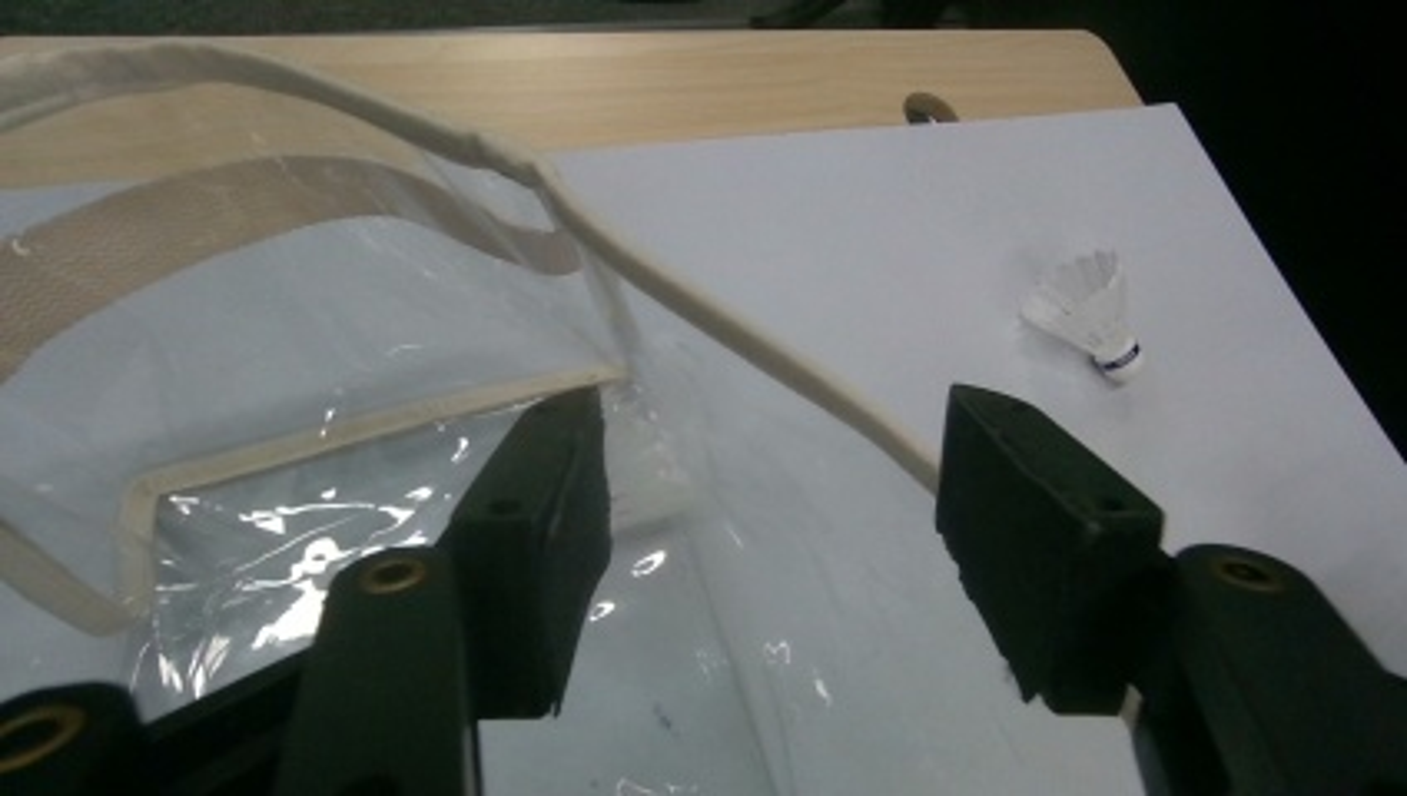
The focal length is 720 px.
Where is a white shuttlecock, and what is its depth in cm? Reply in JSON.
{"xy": [1073, 306], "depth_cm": 42.7}
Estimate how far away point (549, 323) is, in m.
0.346
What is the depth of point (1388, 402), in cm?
56.8
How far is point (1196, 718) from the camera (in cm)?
6.1
